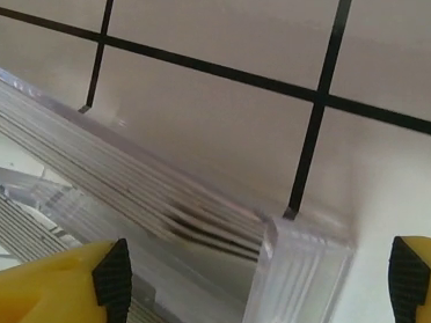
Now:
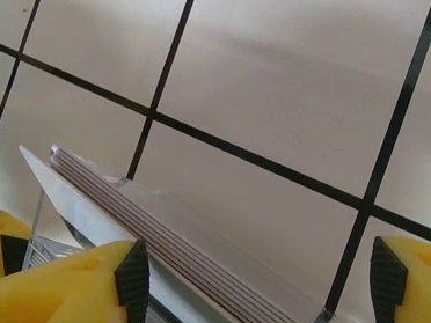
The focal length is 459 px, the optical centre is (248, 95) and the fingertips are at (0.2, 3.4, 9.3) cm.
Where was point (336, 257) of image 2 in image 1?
[296, 156]
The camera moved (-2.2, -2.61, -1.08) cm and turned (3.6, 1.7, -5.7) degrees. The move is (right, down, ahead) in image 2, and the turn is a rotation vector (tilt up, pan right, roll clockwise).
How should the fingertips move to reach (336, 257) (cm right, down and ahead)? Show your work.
In image 1: (296, 156)
Lens distortion: small
Corrected for the turn = (296, 156) rotated by (-3.6, -1.7, 5.7) degrees = (275, 189)
Shift in y = 189 - 257 = -68 px
Pixels from centre = 189 - 95 = 94 px
Depth = (focal length · move down - pixels from centre · move ahead) / shift = (459 · (-2.61) - 94 · (-1.08)) / (-68) = (-1197.99 - (-101.52)) / (-68) = -1096.47 / (-68) = 16.1 cm
Right of the camera = (x - centre x) · depth / focal length = (336 - 248) · 16.1 / 459 = 3.1 cm
Down from the camera = (y - centre y) · depth / focal length = (257 - 95) · 16.1 / 459 = 5.7 cm
From the fingertips = (right, down, depth) - fingertips = (3.1, 5.7, 16.1) - (0.2, 3.4, 9.3) = (2.9, 2.3, 6.8) cm
Between the fingers? no
